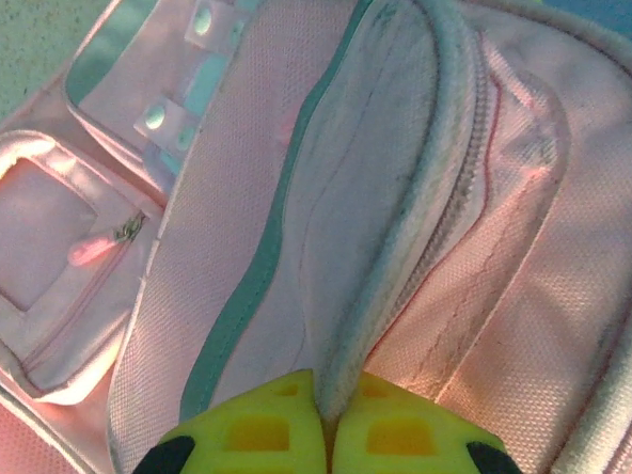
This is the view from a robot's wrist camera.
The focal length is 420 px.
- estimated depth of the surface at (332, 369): 0.072 metres
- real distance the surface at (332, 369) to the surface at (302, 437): 0.013 metres
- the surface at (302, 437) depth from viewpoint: 0.063 metres
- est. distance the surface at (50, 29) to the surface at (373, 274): 0.394 metres
